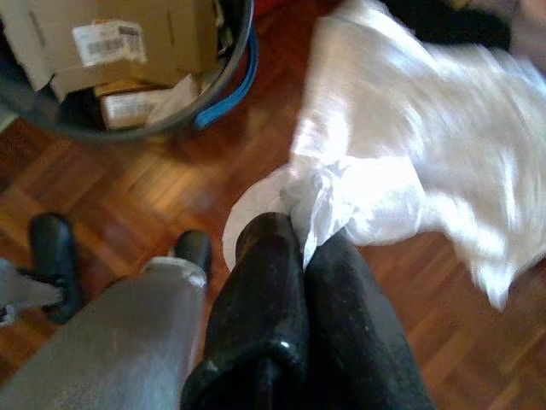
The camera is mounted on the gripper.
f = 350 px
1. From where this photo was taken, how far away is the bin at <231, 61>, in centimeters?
about 38.5 centimetres
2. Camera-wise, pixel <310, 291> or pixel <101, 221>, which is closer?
pixel <310, 291>
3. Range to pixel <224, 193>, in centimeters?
about 64.1 centimetres
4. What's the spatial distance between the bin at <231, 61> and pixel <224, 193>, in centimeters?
about 29.6 centimetres
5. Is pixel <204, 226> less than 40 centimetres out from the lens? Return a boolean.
false
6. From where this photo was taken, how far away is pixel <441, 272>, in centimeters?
about 69.1 centimetres
